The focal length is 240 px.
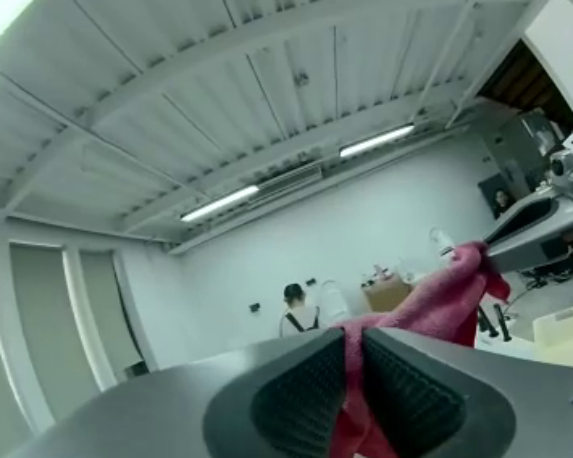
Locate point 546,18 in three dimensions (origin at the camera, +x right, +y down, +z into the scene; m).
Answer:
(3.267, -2.889, 1.327)

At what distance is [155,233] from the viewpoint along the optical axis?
4.37m

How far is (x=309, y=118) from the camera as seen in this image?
289.3 cm

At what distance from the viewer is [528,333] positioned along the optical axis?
52.53 inches

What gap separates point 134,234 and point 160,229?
1.829 feet

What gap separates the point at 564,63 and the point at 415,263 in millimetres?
4049

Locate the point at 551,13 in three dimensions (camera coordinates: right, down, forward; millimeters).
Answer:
(3466, -3086, 1299)

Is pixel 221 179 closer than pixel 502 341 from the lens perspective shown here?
No

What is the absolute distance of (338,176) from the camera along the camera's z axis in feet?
13.99

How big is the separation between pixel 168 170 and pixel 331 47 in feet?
7.61

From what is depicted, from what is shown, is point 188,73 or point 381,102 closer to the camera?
point 188,73

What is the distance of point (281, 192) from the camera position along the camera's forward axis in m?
4.36

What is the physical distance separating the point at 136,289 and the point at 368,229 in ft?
13.48

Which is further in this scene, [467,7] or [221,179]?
[221,179]

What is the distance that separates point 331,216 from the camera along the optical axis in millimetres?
4639

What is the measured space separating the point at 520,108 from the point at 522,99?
0.23 meters

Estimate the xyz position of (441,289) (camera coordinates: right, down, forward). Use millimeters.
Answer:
(129, 56, 179)

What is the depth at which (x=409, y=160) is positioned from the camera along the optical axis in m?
4.42

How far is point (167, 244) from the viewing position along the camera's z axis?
498.4cm

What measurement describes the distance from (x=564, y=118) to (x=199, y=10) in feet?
18.91

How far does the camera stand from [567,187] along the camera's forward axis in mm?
129

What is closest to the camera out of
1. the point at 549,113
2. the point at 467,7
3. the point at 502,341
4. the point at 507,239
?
the point at 507,239

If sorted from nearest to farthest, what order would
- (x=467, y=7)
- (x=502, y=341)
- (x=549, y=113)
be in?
1. (x=502, y=341)
2. (x=467, y=7)
3. (x=549, y=113)
